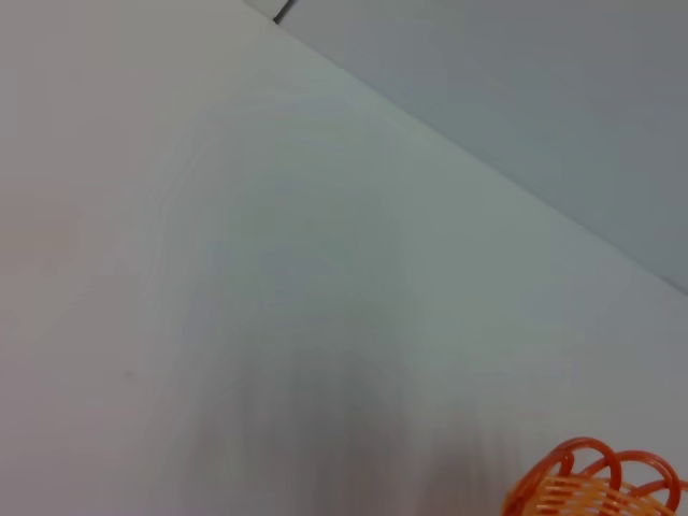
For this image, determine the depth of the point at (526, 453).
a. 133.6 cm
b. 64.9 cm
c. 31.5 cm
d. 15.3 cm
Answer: c. 31.5 cm
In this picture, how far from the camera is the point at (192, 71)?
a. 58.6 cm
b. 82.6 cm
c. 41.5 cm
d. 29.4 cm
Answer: d. 29.4 cm
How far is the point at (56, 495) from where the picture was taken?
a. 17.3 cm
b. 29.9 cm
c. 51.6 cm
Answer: a. 17.3 cm
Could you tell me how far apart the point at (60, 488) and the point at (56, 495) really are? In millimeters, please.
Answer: 2 mm
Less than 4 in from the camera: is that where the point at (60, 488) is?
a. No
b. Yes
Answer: a. No
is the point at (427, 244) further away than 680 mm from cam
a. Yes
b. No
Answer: b. No
